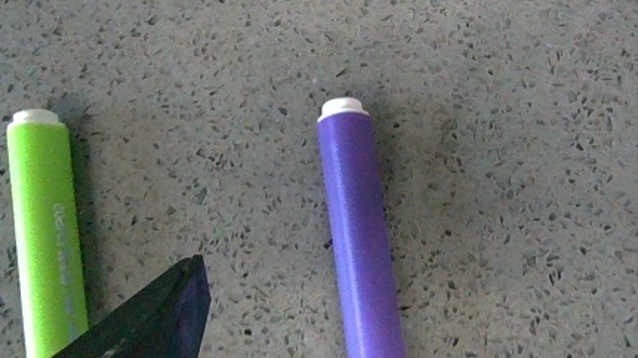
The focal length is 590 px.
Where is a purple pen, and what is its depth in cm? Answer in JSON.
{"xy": [347, 133], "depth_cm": 16.3}
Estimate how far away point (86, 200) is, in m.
0.17
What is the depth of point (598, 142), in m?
0.18
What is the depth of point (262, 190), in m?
0.17
